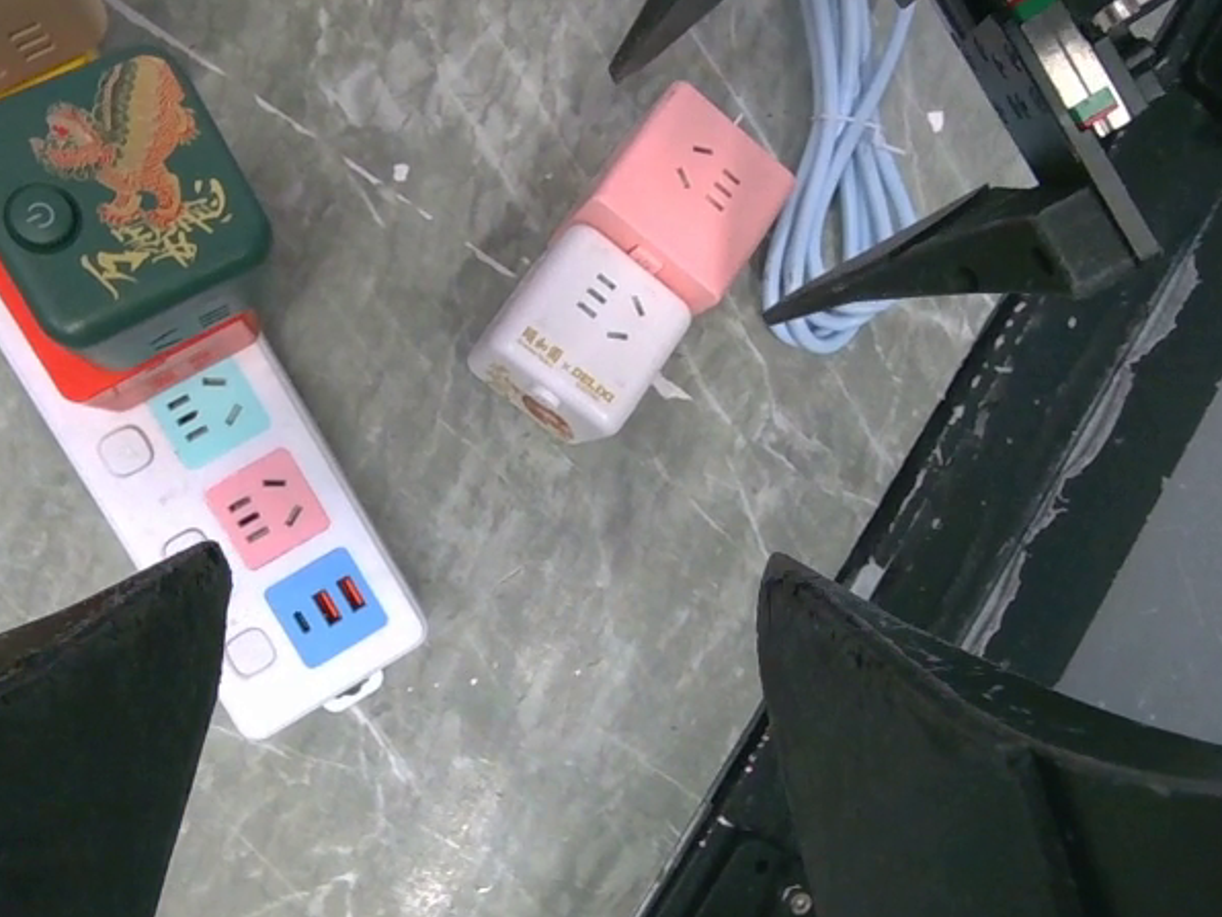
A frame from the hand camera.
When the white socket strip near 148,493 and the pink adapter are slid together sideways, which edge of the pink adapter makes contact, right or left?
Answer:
Left
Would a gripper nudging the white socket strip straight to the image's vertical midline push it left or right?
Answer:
Right
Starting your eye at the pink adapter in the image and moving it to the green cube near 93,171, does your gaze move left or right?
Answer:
Left
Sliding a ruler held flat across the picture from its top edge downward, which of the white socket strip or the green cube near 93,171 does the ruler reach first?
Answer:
The green cube
